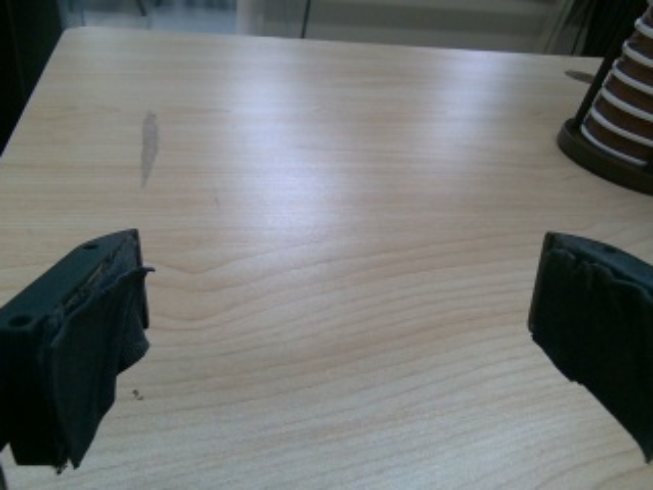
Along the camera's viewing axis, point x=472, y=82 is 44.5 centimeters out.
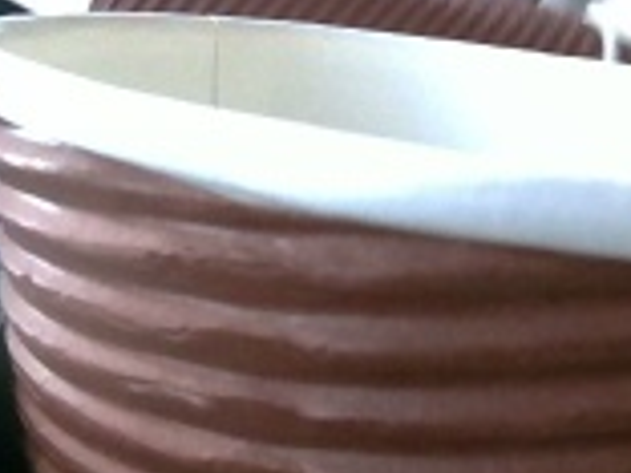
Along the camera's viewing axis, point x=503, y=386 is 4.8 centimeters out.
